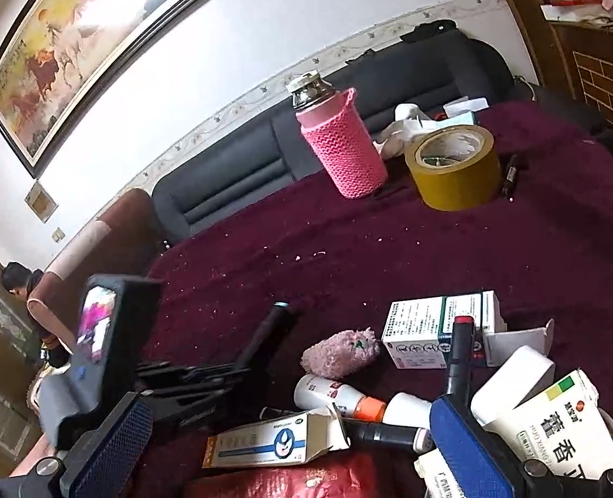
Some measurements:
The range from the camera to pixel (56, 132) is 167 cm.
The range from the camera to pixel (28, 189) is 194 cm.
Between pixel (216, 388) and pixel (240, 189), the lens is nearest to pixel (216, 388).
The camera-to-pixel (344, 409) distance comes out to 20 cm.
